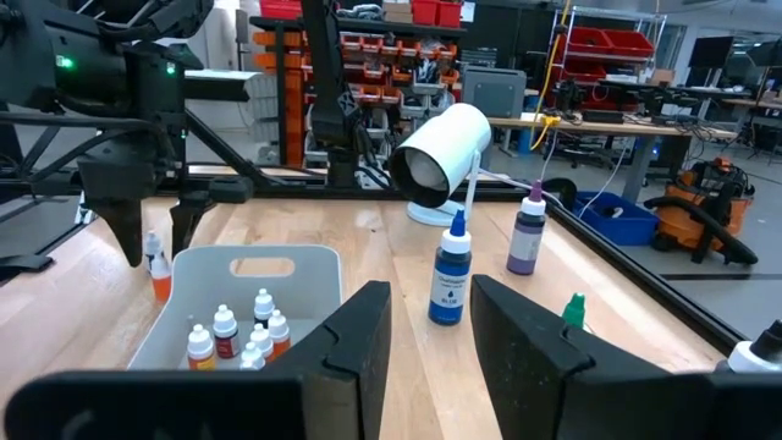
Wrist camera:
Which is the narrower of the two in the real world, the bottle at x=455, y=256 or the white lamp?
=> The bottle
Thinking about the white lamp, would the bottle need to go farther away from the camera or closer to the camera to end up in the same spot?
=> Farther
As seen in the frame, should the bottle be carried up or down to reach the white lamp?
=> Up
